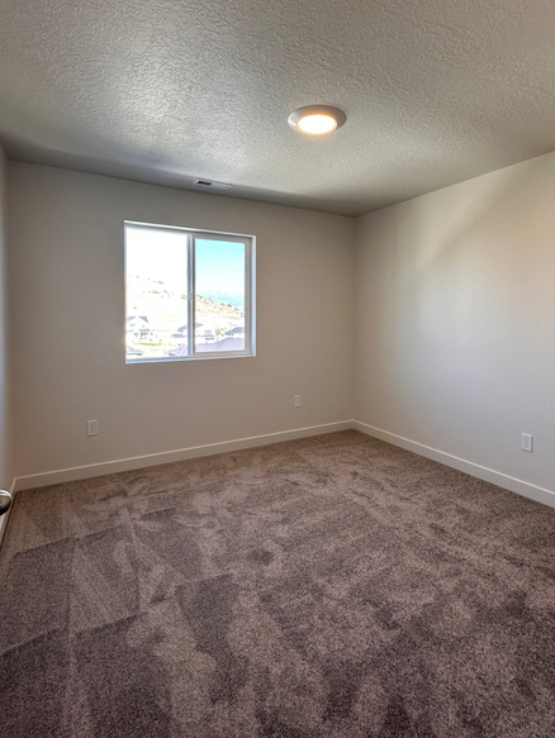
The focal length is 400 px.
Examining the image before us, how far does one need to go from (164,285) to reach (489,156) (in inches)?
113

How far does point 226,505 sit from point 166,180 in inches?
104

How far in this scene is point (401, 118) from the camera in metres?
2.14

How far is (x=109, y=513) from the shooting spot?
9.37ft

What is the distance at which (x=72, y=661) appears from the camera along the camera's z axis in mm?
1714

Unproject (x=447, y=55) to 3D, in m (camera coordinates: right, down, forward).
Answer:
(0.74, -1.37, 1.57)

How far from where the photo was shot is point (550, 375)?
2778 mm

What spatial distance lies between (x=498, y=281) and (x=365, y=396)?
1.96 m

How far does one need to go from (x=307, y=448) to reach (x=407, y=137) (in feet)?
9.47

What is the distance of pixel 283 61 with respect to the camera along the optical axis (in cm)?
164

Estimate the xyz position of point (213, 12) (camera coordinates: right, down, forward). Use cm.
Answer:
(-24, -134, 137)

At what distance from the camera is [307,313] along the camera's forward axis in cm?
432

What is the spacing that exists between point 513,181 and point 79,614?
381 centimetres

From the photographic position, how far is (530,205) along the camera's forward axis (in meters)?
2.75

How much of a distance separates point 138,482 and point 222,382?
114 centimetres

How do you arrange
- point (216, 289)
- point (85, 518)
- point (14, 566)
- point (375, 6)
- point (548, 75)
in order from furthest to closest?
point (216, 289)
point (85, 518)
point (14, 566)
point (548, 75)
point (375, 6)

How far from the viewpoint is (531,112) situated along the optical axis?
6.68ft

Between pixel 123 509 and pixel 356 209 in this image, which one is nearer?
pixel 123 509

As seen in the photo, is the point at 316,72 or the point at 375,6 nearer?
the point at 375,6

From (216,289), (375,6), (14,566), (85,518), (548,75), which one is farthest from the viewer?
(216,289)

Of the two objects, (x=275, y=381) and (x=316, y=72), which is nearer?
(x=316, y=72)

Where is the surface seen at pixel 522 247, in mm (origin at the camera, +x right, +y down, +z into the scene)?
(1859, -930, 2839)

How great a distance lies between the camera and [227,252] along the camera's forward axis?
3916mm
